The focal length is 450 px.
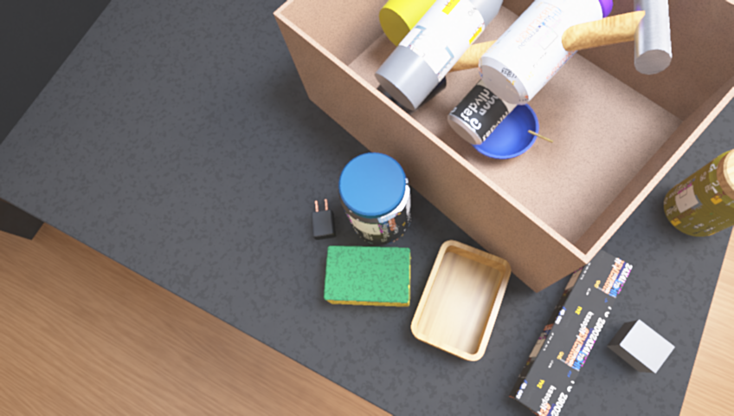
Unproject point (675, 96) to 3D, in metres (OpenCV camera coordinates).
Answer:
(0.380, -0.137, 0.554)

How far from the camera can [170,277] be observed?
1.922 feet

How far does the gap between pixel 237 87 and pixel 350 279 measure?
13.69 inches

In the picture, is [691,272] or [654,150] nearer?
[691,272]

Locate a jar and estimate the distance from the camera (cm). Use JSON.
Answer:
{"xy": [376, 198], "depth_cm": 46.1}

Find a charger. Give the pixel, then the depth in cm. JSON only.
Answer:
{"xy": [323, 224], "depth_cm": 56.6}

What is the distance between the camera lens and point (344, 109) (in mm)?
560

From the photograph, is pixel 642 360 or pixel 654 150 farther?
pixel 654 150

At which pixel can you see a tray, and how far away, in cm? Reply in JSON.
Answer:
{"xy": [461, 300], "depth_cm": 53.3}

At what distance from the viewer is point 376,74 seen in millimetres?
497

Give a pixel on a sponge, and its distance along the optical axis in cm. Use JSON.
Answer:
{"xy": [368, 276], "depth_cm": 51.7}

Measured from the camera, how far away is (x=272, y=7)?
2.333 ft

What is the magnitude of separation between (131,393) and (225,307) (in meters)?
1.074

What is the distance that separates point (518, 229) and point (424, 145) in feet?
0.394

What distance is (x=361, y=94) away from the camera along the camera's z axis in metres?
0.470

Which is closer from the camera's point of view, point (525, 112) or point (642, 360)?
point (642, 360)

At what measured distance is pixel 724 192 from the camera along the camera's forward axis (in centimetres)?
44.2

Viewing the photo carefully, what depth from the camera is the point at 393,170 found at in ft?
1.539

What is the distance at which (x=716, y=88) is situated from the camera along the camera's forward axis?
506 mm

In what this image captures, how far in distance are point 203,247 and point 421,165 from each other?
0.309 meters

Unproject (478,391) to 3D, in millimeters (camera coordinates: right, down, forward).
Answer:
(124, 204, 502)
